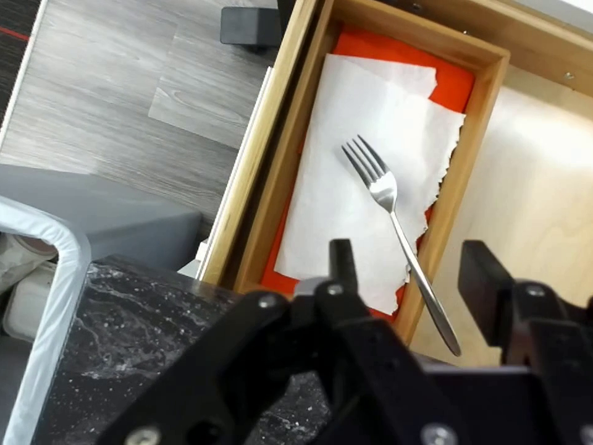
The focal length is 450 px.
point column 78, row 147 rearward offset from point column 391, row 250 ... 25.7 inches.
farthest of point column 89, row 18 and point column 351, row 114 ... Point column 89, row 18.
nearer item, point column 116, row 344 vs point column 60, row 222 ... Point column 116, row 344.
point column 391, row 250 to point column 351, row 114 straight line ... 5.1 inches.
point column 1, row 268 range from camera ... 32.6 inches.
measured distance point column 89, row 18 to point column 116, row 344 ... 39.1 inches.
